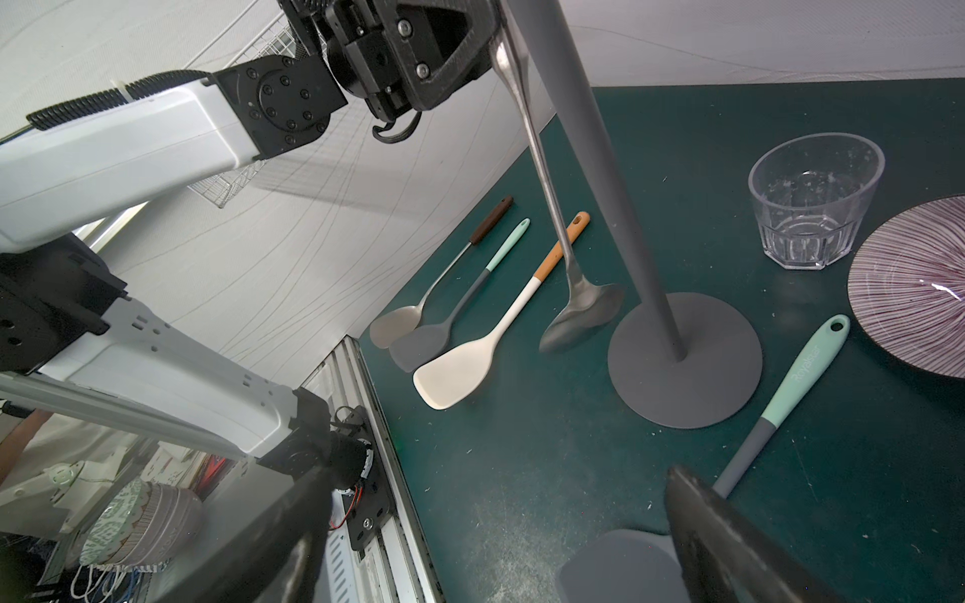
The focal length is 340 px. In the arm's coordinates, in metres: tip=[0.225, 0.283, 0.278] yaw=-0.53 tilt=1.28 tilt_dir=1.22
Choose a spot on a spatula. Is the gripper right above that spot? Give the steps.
Spatula: pixel (447, 380)
Where the gripper would land: (673, 587)
Offset right in the image ≈ -0.219 m
Offset up in the image ≈ 0.216 m
Image right, in the arm's axes = (cos(yaw), sin(yaw)) = (cos(-0.53), sin(-0.53)) = (0.863, -0.506)
Image up, in the arm's axes = (-sin(yaw), cos(yaw)) = (0.506, 0.863)
Move = offset right × image right + offset up × image up = -0.219 × (0.863, -0.506) + 0.216 × (0.506, 0.863) = (-0.080, 0.297) m
New position = tip + move = (0.225, 0.283) + (-0.080, 0.297) = (0.145, 0.580) m
Distance to move = √((-0.080)² + 0.297²) = 0.308 m
Lined up (within 0.02 m)? 0.308 ≥ 0.02, so no
